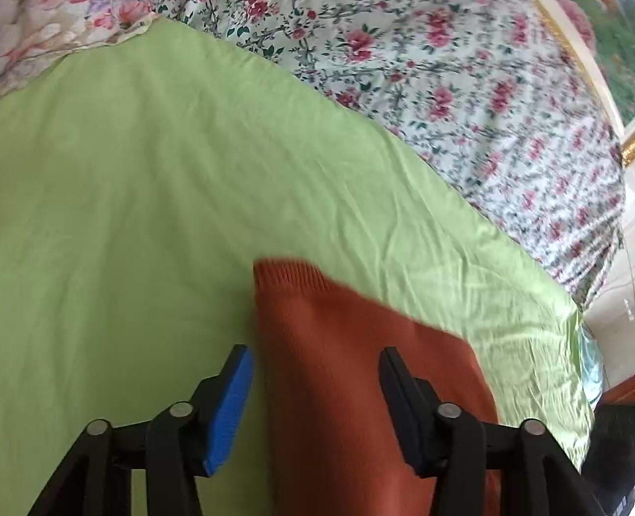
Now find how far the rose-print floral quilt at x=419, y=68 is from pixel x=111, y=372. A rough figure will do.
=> 487 millimeters
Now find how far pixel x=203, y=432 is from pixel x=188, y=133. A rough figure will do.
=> 251 millimeters
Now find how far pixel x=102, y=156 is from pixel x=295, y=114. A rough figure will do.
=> 229 millimeters
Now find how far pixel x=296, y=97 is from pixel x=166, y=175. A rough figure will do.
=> 219 millimeters
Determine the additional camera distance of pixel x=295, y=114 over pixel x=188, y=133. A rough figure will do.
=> 96 millimeters
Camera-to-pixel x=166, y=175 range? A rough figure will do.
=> 209 millimeters
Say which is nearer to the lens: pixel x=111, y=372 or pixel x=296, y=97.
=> Pixel x=111, y=372
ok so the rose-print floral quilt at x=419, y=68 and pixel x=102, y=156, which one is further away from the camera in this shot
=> The rose-print floral quilt at x=419, y=68
